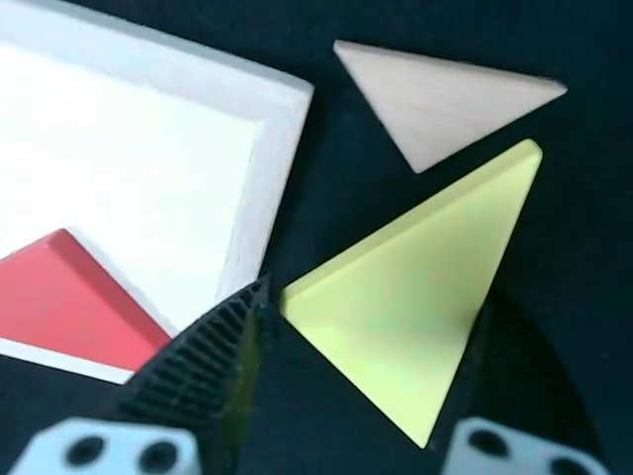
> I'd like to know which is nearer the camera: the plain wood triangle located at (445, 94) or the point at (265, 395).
the plain wood triangle located at (445, 94)
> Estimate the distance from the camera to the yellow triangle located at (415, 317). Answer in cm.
about 11.9 cm
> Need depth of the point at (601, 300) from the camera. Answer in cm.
about 13.8 cm
